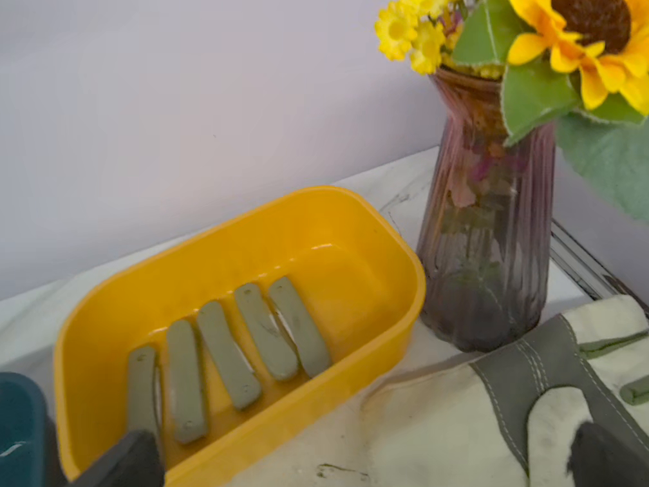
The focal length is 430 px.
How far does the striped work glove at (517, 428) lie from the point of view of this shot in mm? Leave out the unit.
279
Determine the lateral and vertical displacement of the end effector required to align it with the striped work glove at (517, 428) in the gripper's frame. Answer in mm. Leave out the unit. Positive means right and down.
101, 156
